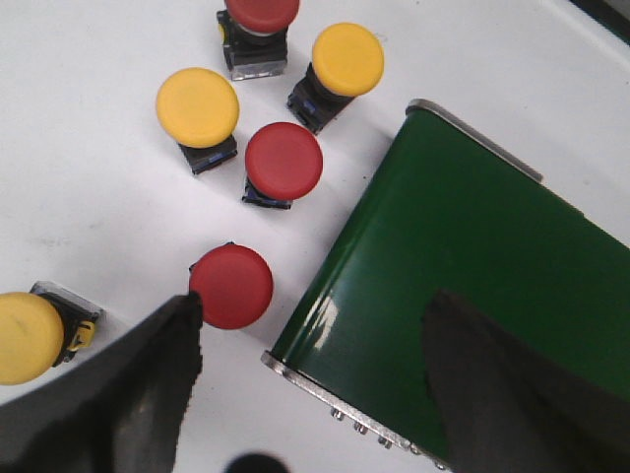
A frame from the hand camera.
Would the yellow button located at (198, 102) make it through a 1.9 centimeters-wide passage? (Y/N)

N

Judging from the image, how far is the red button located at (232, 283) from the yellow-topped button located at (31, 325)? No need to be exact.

8 centimeters

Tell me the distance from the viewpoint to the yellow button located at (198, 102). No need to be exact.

23 centimeters

